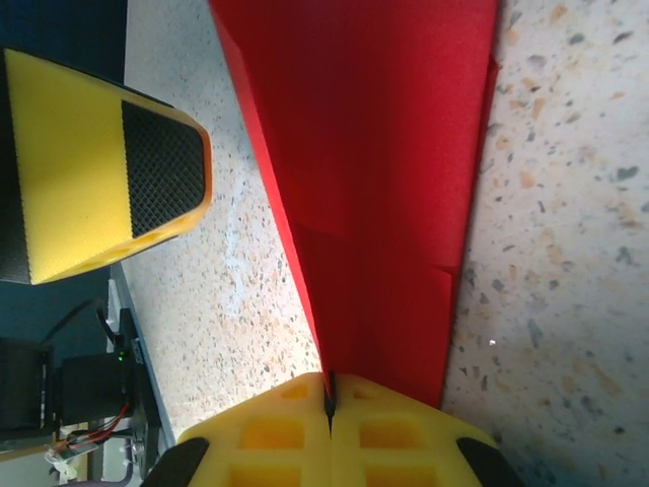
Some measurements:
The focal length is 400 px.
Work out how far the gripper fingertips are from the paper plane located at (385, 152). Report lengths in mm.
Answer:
It's 57 mm.
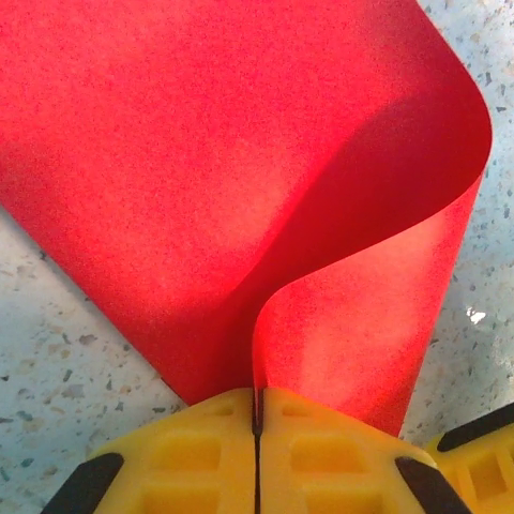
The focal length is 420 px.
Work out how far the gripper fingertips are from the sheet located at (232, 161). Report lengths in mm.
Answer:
It's 54 mm.
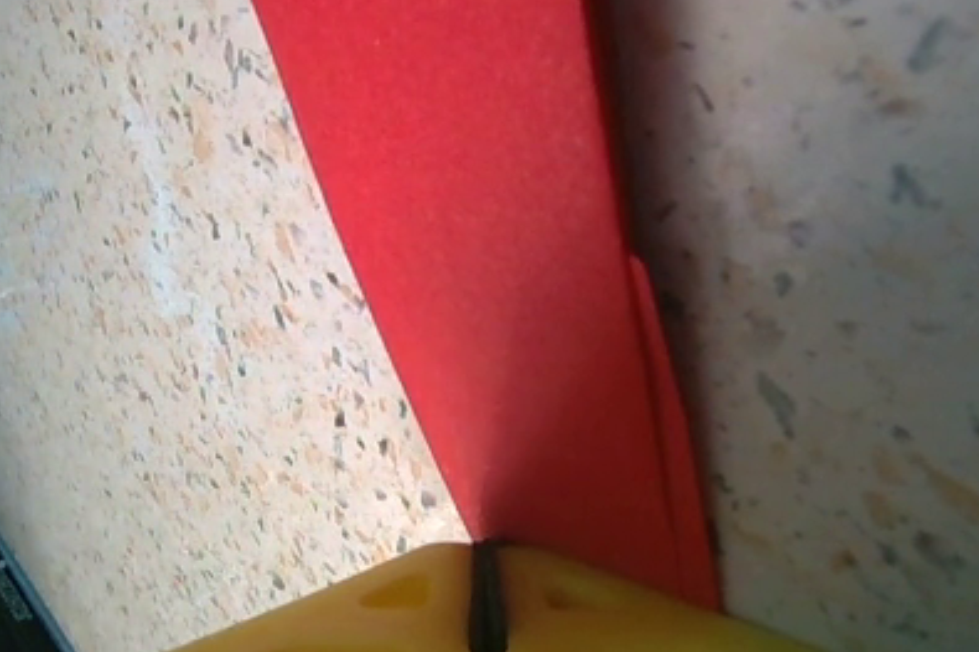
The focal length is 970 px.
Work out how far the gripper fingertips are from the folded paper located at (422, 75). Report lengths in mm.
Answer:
It's 50 mm.
